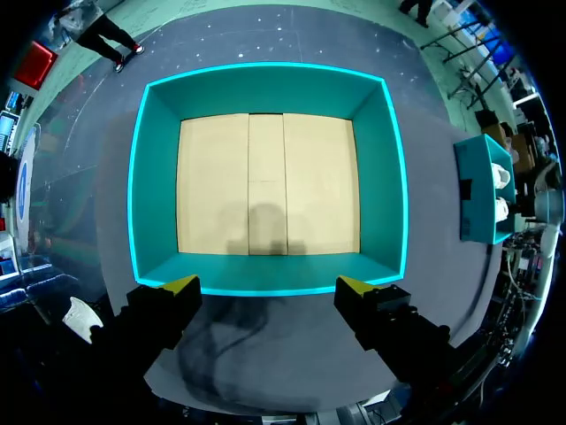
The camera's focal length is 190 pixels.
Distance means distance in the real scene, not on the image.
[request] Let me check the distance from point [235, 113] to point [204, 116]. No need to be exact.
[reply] 6 centimetres.
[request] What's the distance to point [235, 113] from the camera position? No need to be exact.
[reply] 32 centimetres.
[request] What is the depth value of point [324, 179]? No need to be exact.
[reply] 34 centimetres.
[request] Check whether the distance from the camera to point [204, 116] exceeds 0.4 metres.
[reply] No.
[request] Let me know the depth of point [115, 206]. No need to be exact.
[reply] 32 centimetres.
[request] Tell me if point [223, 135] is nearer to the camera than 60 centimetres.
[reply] Yes.
